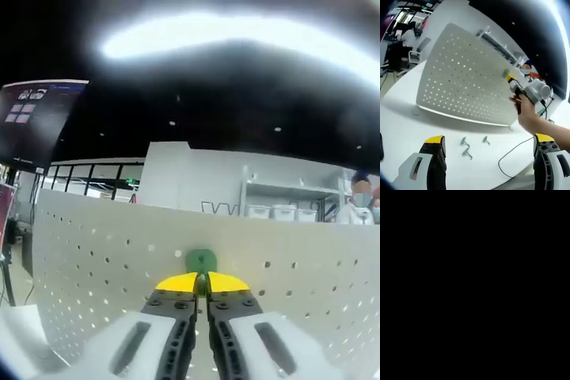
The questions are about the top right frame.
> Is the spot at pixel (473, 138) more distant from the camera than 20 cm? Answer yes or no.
Yes.
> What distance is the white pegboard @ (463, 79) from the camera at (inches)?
12.9 in from the camera.
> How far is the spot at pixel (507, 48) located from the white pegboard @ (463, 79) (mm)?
Roughly 3092 mm in a straight line.
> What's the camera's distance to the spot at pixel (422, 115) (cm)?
31.5 cm from the camera.
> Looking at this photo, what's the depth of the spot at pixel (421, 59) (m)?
Roughly 1.779 m.
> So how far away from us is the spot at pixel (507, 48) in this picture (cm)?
Its depth is about 262.0 cm.
